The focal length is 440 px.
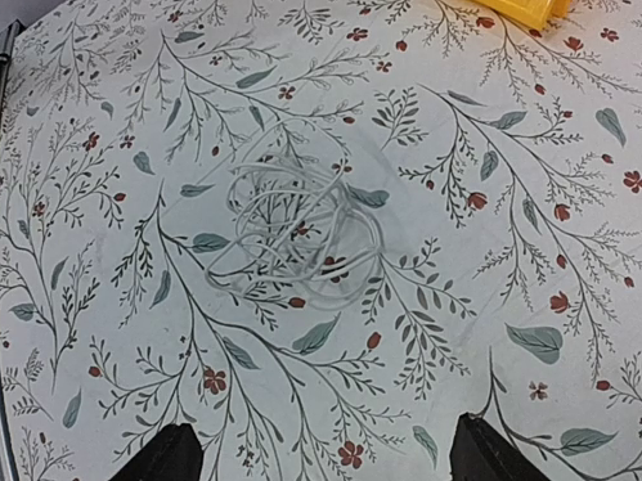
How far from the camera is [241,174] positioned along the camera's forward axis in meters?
0.295

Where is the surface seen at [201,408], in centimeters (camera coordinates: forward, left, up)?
(23.6, 6.9, -9.8)

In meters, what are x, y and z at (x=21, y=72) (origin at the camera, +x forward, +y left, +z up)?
(0.448, 0.390, 0.214)

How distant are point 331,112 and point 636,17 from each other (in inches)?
11.36

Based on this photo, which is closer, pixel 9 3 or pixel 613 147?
pixel 613 147

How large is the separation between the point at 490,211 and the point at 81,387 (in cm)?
28.7

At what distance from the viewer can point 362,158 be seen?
0.913 ft

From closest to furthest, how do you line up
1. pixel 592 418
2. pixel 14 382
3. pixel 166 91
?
pixel 592 418 → pixel 14 382 → pixel 166 91

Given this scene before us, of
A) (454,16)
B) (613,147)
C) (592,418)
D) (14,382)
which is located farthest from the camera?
(454,16)

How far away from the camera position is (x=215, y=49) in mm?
358

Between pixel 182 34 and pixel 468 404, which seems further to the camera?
pixel 182 34

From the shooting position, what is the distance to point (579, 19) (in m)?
0.289

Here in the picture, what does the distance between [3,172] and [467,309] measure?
0.447m

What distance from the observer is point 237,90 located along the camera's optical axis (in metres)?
0.329

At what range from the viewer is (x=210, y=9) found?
0.389m

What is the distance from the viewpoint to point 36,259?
31.0 centimetres

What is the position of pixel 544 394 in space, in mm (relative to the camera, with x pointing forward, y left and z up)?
(199, -116, -81)

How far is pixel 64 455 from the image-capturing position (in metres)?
0.238

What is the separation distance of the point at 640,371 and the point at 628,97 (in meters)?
0.192

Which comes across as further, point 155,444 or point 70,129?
point 70,129

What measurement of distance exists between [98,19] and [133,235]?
337mm

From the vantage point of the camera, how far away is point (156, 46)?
1.260ft

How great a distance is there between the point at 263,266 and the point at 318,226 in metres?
0.041
